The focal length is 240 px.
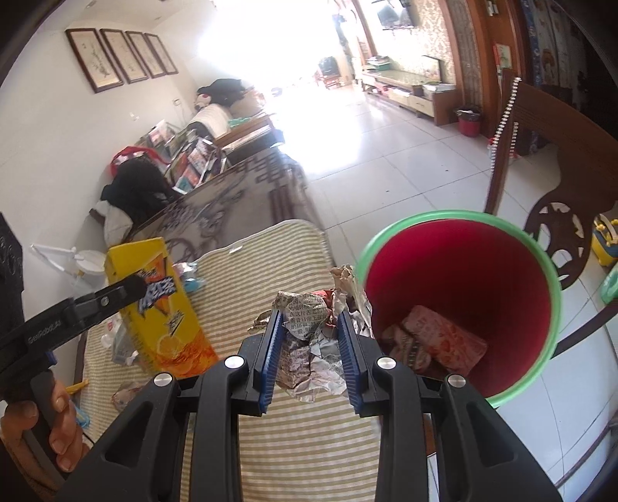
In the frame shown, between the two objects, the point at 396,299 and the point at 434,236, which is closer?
the point at 434,236

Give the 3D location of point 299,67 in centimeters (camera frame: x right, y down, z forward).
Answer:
(-19.4, -398.8, 372.6)

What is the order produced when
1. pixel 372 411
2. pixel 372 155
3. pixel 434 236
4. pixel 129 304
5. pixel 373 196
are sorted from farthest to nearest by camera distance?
pixel 372 155 → pixel 373 196 → pixel 434 236 → pixel 129 304 → pixel 372 411

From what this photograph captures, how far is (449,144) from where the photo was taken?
1620 mm

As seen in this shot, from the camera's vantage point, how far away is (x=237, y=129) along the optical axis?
1.831 metres

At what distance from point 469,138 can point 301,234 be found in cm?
217.2

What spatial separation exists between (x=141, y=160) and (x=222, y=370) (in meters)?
1.172

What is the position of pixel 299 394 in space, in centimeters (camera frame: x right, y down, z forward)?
(-0.5, 6.9, 10.9)

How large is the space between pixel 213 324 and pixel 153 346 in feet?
0.706

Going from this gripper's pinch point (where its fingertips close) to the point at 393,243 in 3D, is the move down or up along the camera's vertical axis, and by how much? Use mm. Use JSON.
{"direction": "up", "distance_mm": 57}

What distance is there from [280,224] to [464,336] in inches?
15.33

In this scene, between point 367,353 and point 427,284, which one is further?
point 427,284

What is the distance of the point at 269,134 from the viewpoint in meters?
1.859

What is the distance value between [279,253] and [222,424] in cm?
34.7

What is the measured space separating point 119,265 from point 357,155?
6.802ft

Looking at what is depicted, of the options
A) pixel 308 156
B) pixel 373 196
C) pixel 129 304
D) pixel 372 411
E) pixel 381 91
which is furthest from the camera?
pixel 381 91

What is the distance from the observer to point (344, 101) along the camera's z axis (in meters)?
3.083

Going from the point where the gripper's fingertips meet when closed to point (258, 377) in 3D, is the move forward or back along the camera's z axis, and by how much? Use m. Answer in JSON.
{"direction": "back", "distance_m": 0.057}

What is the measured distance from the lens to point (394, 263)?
0.297 metres

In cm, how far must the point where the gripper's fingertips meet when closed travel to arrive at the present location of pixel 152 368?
13.1

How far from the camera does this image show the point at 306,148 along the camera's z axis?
231.8 centimetres

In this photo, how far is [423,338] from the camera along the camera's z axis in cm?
35.4

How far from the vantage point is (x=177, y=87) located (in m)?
1.925

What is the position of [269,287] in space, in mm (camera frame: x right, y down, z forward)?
(-59, 40, 353)

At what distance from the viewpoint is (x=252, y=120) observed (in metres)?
1.823

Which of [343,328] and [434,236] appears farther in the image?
[434,236]

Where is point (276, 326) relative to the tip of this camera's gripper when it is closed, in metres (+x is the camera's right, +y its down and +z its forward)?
(-0.016, -0.007, -0.026)
